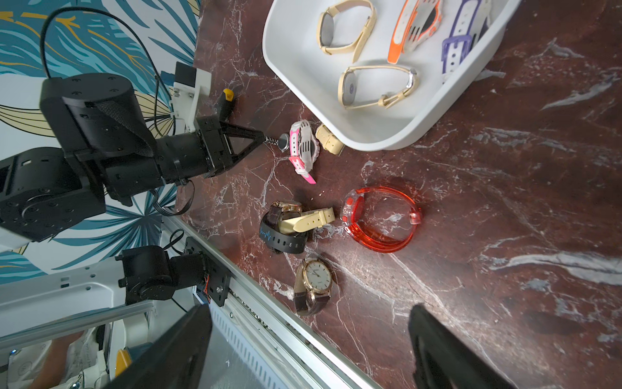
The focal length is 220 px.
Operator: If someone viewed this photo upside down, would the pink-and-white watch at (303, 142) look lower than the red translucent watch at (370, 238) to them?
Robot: yes
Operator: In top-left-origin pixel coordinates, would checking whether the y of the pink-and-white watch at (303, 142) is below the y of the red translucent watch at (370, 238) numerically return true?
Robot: yes
